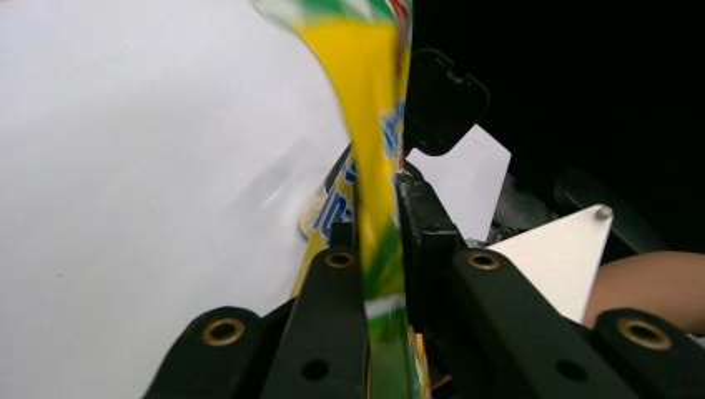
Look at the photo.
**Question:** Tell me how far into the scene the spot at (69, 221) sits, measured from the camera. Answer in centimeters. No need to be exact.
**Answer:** About 25 cm.

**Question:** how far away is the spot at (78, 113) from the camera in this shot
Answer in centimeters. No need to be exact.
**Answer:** About 29 cm.

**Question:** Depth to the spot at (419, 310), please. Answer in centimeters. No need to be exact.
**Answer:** About 8 cm.

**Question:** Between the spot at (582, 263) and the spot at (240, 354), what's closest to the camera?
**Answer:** The spot at (240, 354).

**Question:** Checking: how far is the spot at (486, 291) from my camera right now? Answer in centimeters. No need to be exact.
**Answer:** About 7 cm.

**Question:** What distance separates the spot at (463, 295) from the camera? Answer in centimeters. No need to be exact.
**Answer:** About 7 cm.

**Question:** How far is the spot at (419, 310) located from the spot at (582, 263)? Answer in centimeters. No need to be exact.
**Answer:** About 10 cm.

